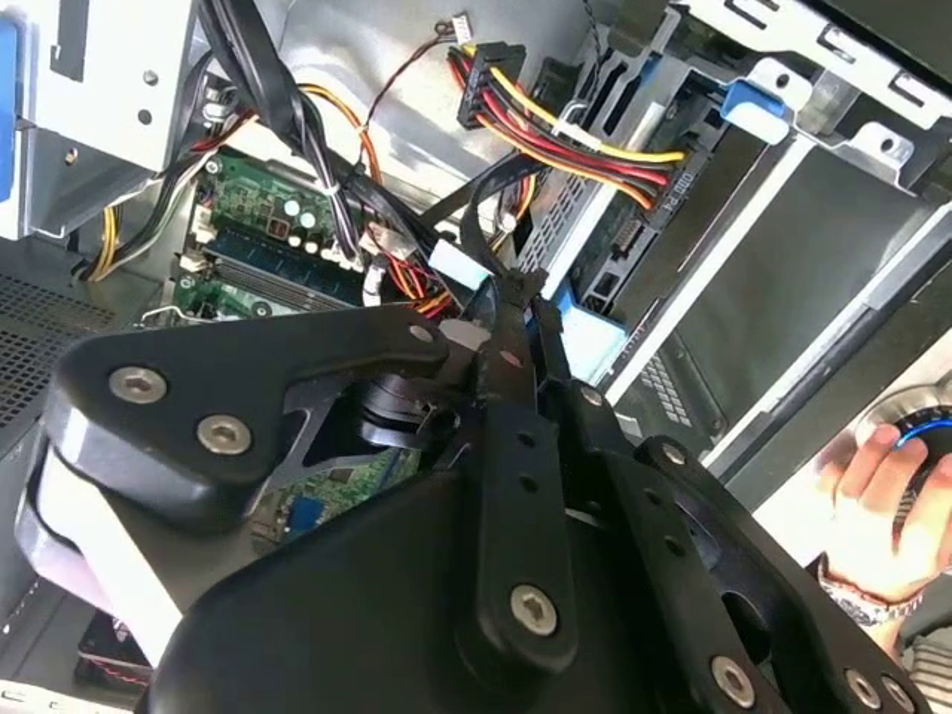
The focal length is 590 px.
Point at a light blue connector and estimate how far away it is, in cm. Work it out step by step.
Position in the image: (454, 267)
Endpoints: (433, 250), (480, 281)
Apparent span = √((480 - 433)² + (281 - 250)²) = 56 px
True span ≈ 1.5 cm
Depth = focal length × true span / apparent span = 590 × 1.5 / 56 = 15.8 cm
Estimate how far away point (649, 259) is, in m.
0.182
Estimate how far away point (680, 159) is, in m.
0.157
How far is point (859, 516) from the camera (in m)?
0.397
